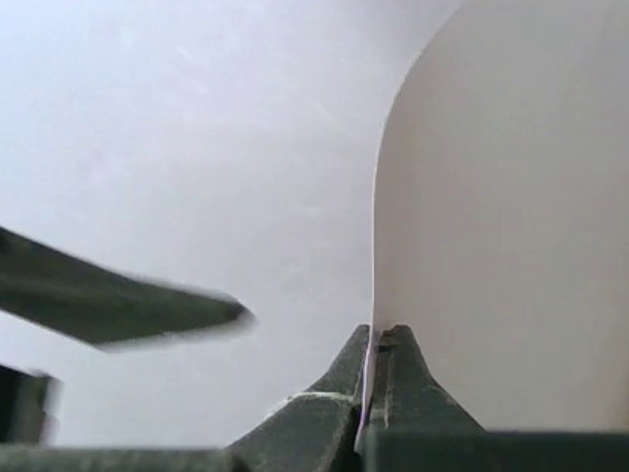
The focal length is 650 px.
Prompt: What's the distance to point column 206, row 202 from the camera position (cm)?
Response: 58.6 centimeters or so.

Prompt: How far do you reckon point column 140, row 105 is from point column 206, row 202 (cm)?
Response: It comes to 9.4 centimeters.

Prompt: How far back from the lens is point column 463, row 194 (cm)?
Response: Approximately 17.1 centimeters.

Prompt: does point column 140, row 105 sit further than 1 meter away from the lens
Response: no

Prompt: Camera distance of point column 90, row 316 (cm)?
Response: 22.2 centimeters, roughly.

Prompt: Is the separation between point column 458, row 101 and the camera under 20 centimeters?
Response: yes

